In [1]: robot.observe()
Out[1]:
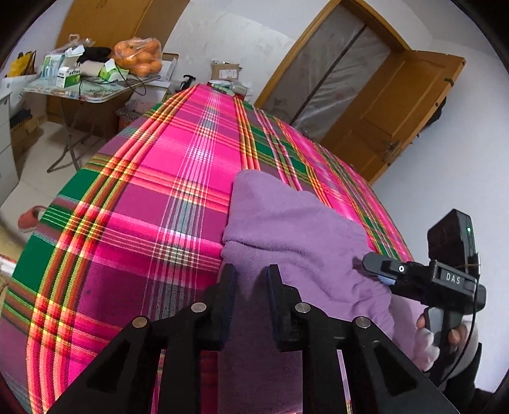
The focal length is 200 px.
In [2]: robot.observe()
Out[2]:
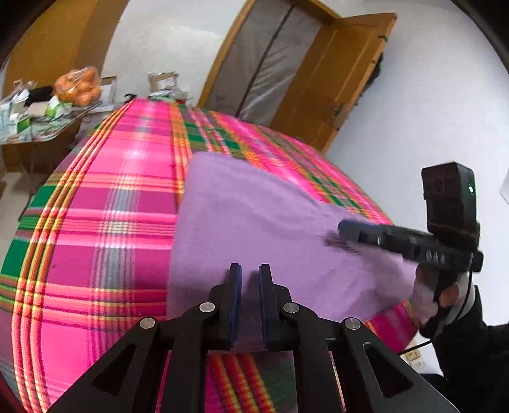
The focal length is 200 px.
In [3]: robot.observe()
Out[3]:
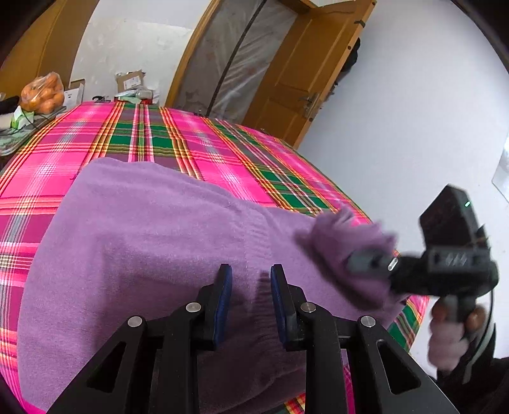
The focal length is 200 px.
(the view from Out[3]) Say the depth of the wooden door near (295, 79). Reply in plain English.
The depth is 115.2 cm.

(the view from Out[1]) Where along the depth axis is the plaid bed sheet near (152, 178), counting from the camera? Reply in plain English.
That's 15.9 cm.

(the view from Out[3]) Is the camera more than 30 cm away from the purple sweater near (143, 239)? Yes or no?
no

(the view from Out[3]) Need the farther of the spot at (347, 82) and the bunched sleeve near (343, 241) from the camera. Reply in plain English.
Looks like the spot at (347, 82).

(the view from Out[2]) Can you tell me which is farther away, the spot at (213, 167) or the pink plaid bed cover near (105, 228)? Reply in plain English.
I think the spot at (213, 167).

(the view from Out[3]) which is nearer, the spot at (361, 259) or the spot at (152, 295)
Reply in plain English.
It's the spot at (152, 295).

